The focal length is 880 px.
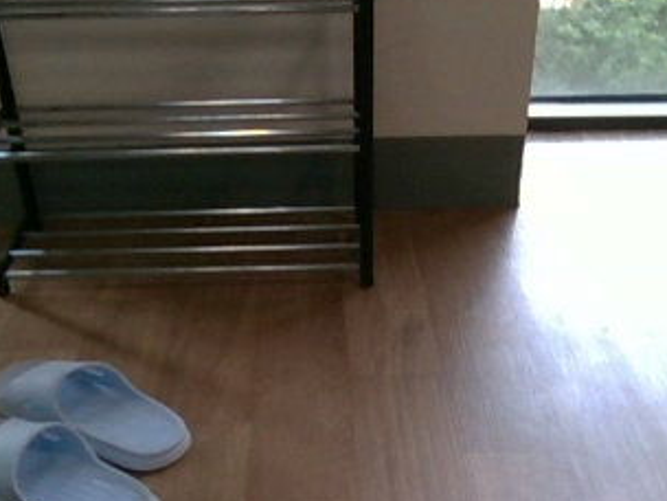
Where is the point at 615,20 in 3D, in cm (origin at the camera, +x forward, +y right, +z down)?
(160.8, 50.5, -40.7)

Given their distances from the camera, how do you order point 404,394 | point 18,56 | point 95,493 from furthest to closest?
point 18,56 → point 404,394 → point 95,493

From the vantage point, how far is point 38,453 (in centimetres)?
77.8

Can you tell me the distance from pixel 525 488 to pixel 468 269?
0.436 meters

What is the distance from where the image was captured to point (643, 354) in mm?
1007

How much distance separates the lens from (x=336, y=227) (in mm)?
1266

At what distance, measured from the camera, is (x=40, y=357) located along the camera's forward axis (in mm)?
1009

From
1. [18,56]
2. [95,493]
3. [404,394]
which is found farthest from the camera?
[18,56]

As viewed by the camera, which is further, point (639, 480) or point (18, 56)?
point (18, 56)

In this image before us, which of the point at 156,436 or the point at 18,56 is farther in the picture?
the point at 18,56

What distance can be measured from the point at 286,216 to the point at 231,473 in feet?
1.753

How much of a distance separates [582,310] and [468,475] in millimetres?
356

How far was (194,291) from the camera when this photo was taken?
3.760ft

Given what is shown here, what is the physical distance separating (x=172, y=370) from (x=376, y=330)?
24.9cm

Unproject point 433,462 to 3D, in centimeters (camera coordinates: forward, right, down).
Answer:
(84.5, 9.8, 20.9)

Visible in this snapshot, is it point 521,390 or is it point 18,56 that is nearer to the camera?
point 521,390

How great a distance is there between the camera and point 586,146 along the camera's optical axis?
1.599 meters

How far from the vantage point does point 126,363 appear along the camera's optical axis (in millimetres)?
995

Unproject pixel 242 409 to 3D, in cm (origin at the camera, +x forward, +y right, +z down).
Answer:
(92.2, -9.7, 17.0)

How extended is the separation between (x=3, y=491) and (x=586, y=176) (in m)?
1.072

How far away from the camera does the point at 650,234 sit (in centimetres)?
128.9

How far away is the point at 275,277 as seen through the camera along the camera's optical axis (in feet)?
3.885

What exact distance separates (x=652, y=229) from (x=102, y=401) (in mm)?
848
